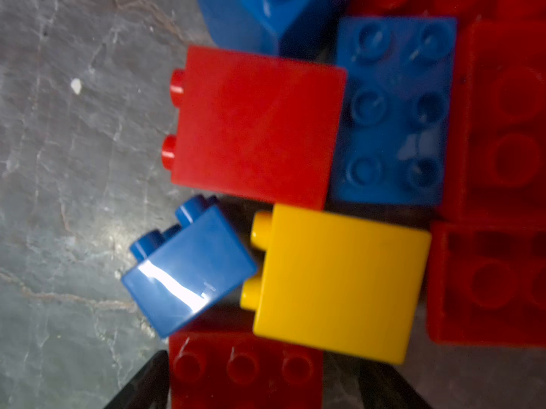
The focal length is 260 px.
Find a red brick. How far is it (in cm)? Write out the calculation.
Location: (243, 387)
Edge pixels: (170, 369), (322, 375)
Apparent span = √((322 − 170)² + (375 − 369)²) = 152 px
True span ≈ 4.6 cm
Depth = focal length × true span ÷ apparent span = 260 × 4.6 ÷ 152 = 7.9 cm
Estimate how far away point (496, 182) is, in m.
0.070
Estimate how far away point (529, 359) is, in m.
0.094
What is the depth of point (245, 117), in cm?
6.2
